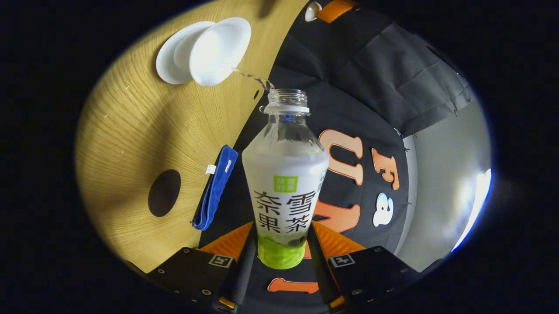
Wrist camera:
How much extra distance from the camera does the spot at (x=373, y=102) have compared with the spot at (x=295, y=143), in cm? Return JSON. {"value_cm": 67.9}
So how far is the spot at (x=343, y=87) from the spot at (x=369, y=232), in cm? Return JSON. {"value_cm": 98.2}
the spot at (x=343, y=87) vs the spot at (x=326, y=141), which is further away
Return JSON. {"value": "spot at (x=343, y=87)"}
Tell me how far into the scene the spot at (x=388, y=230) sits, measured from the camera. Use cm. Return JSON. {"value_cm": 57.6}
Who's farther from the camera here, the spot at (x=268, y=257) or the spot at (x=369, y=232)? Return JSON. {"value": "spot at (x=369, y=232)"}
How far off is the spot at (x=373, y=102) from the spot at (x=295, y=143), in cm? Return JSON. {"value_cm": 104.5}
